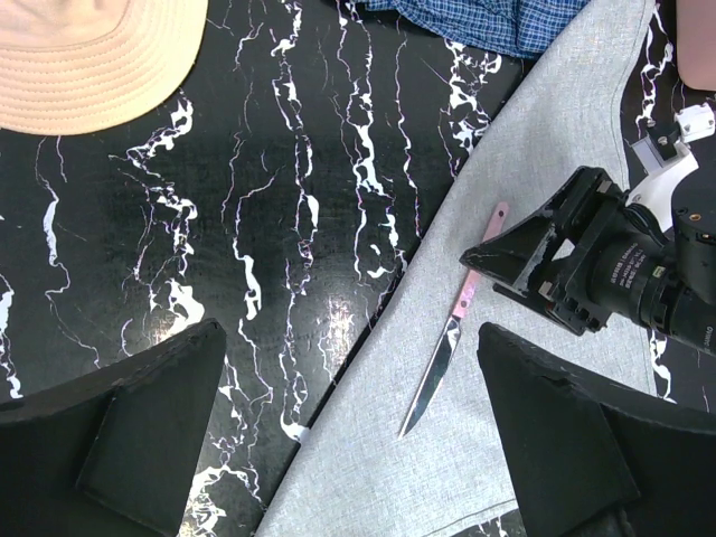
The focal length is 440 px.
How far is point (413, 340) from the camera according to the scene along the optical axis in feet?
1.28

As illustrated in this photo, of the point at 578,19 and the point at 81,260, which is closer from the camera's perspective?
the point at 81,260

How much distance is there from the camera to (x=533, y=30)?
0.40m

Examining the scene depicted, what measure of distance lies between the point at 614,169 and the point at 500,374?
1.338 ft

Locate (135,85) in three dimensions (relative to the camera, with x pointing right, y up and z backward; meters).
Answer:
(-0.167, 0.140, -0.323)

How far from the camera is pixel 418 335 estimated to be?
39.2 cm

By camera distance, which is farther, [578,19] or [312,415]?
[578,19]

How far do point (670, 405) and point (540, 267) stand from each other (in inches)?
9.47

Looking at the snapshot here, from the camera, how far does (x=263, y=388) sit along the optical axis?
360mm

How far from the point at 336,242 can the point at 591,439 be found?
307 millimetres

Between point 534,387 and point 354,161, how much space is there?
30.4cm

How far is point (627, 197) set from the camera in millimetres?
292

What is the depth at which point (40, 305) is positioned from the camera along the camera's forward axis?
0.32 meters

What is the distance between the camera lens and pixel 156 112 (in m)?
0.34

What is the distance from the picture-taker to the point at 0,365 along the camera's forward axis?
0.31 metres

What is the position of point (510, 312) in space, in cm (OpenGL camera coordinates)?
(14.4, -3.8, -41.6)

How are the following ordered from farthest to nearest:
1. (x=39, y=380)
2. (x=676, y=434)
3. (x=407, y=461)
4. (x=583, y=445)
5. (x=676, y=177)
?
(x=407, y=461) → (x=39, y=380) → (x=676, y=177) → (x=583, y=445) → (x=676, y=434)

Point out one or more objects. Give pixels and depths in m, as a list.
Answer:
- knife (448, 352): 0.399 m
